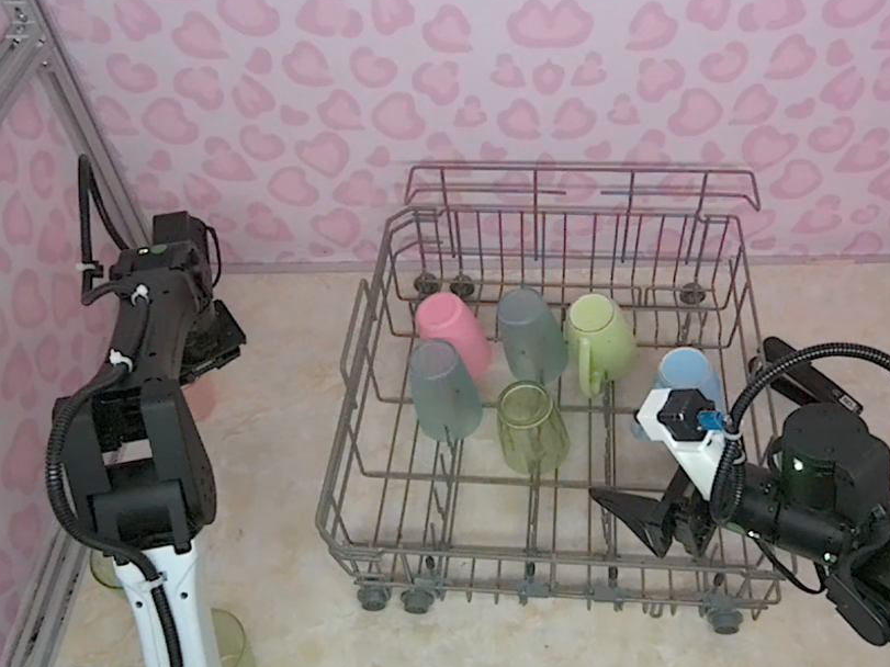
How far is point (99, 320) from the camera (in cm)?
112.7
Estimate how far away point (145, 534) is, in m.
0.642
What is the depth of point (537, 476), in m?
0.964
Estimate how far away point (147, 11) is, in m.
0.961
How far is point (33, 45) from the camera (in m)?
0.927
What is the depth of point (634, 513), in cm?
65.4
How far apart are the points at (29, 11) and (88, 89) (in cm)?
12.2
